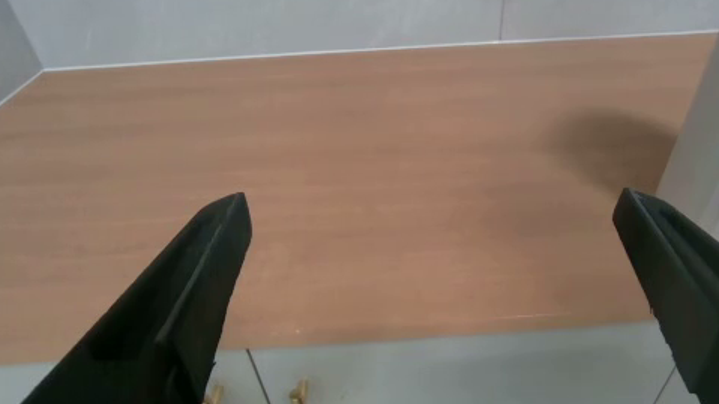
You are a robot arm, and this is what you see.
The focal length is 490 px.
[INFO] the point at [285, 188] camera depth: 54.1 centimeters
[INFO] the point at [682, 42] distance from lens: 81.5 centimeters
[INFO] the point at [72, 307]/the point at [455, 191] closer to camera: the point at [72, 307]
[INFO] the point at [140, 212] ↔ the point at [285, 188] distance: 15.1 centimeters
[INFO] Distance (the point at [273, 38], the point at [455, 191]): 48.2 centimeters
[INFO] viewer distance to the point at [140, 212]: 52.6 centimeters
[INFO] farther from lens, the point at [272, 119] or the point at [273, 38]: the point at [273, 38]
